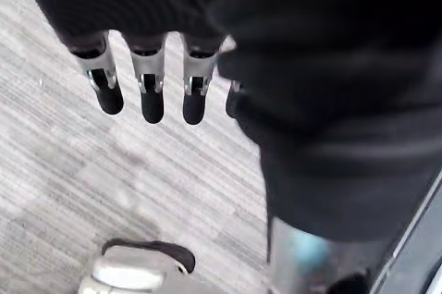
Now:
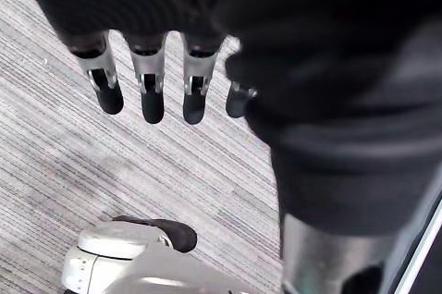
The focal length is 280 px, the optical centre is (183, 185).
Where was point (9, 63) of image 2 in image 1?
[3, 84]
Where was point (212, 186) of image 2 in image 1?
[212, 207]
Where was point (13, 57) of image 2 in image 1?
[7, 78]
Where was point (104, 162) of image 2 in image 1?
[98, 183]
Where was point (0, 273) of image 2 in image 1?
out of view
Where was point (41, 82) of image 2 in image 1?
[35, 103]
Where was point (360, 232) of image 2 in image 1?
on the gripper
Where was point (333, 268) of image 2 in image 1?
on the gripper
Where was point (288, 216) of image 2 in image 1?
on the gripper
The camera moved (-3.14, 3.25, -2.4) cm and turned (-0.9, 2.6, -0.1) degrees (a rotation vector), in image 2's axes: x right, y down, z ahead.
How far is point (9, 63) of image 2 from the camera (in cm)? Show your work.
Match in image 1: (3, 84)
Lens distortion: small
Corrected for the turn = (3, 84) rotated by (0.9, -2.6, 0.1) degrees = (-16, 75)
Disparity in x = -16 - 9 = -25 px
Pixels from centre = -16 - 183 = -199 px
Depth = (focal length * move right - pixels from centre * move ahead) / disparity = (280 * (-3.14) - (-199) * (-2.4)) / (-25) = (-879.2 - 477.6) / (-25) = -1356.8 / (-25) = 54.3 cm
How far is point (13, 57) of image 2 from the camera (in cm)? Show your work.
Match in image 1: (7, 78)
Lens distortion: small
Corrected for the turn = (7, 78) rotated by (0.9, -2.6, 0.1) degrees = (-12, 69)
Disparity in x = -12 - 13 = -25 px
Pixels from centre = -12 - 183 = -195 px
Depth = (focal length * move right - pixels from centre * move ahead) / disparity = (280 * (-3.14) - (-195) * (-2.4)) / (-25) = (-879.2 - 468) / (-25) = -1347.2 / (-25) = 53.9 cm
